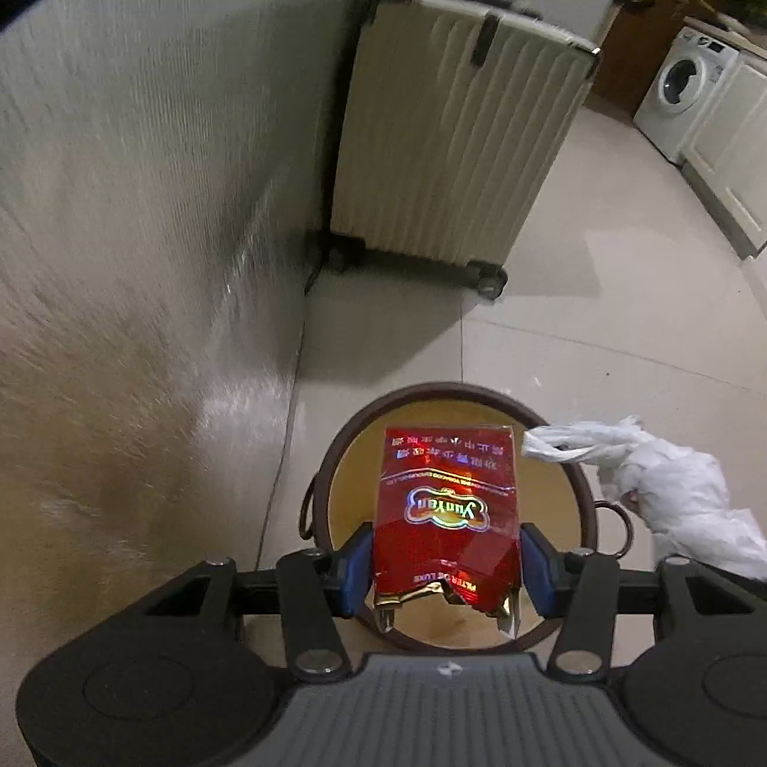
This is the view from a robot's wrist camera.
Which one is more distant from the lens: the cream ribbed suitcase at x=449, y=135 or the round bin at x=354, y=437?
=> The cream ribbed suitcase.
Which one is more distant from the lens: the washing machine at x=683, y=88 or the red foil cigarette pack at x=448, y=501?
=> The washing machine.
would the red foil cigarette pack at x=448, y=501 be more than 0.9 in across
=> Yes.
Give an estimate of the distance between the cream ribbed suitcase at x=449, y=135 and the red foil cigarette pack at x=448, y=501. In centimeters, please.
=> 62.1 cm.
